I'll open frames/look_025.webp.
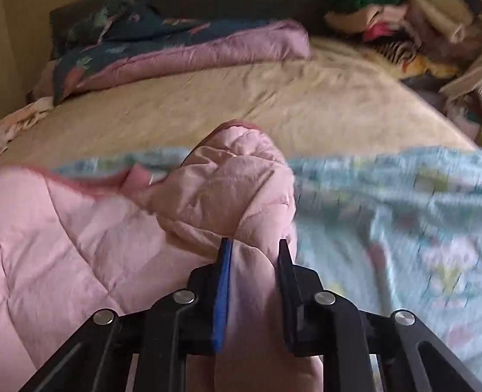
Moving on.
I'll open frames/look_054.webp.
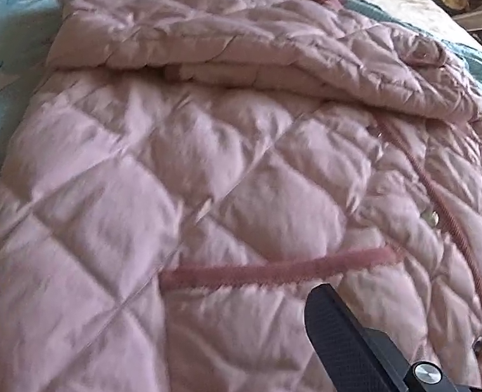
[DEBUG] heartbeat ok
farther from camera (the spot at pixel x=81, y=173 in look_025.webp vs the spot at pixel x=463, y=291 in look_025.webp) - The spot at pixel x=81, y=173 in look_025.webp.
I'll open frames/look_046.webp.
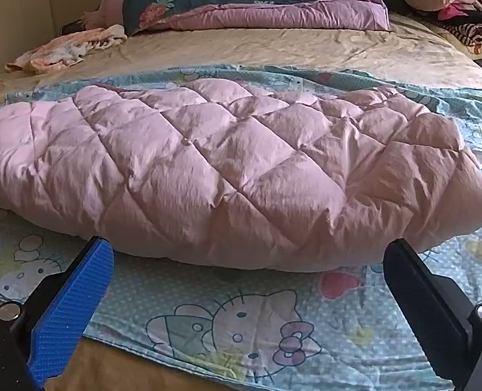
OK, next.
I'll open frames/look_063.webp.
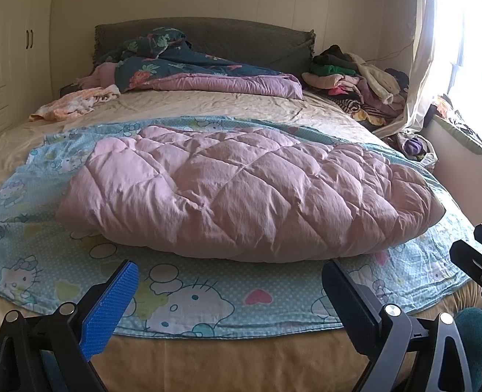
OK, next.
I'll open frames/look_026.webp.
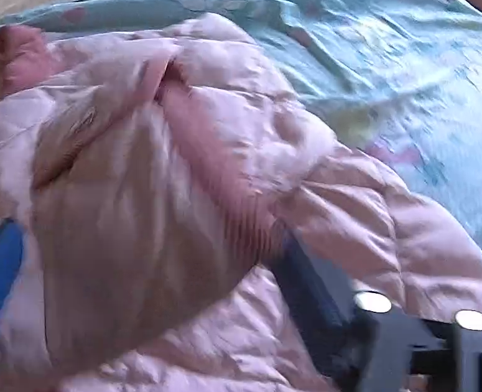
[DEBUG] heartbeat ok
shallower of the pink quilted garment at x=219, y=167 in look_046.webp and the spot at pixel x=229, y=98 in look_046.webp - The pink quilted garment at x=219, y=167 in look_046.webp.
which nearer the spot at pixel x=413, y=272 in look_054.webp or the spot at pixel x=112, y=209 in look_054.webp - The spot at pixel x=112, y=209 in look_054.webp.
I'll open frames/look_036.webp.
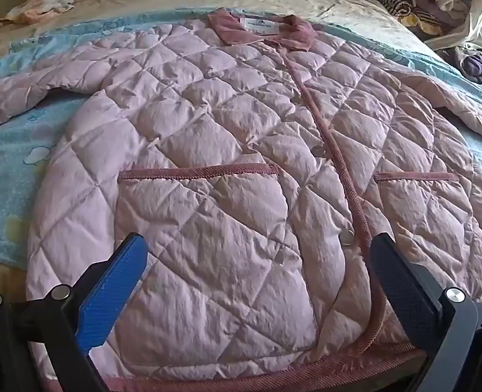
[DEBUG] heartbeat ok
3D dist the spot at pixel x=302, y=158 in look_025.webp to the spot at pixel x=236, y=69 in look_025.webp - 0.623 meters.
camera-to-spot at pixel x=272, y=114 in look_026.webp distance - 0.261 meters.
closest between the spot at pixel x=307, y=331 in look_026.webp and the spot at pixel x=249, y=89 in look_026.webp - The spot at pixel x=307, y=331 in look_026.webp.
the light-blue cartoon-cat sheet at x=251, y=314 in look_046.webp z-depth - 0.274 meters.
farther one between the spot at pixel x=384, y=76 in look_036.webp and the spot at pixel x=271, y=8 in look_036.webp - The spot at pixel x=271, y=8 in look_036.webp.
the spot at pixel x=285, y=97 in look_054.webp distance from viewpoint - 0.316 meters.
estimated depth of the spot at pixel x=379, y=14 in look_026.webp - 0.453 meters.
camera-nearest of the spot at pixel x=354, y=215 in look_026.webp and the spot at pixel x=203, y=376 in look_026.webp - The spot at pixel x=203, y=376 in look_026.webp.
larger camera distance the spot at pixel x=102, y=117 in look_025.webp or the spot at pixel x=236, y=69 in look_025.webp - The spot at pixel x=236, y=69 in look_025.webp.
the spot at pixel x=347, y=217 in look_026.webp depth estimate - 0.232 meters.
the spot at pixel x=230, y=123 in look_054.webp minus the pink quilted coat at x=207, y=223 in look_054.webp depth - 0.067 meters.
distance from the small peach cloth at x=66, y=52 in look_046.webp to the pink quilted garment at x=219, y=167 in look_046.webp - 1.147 meters.
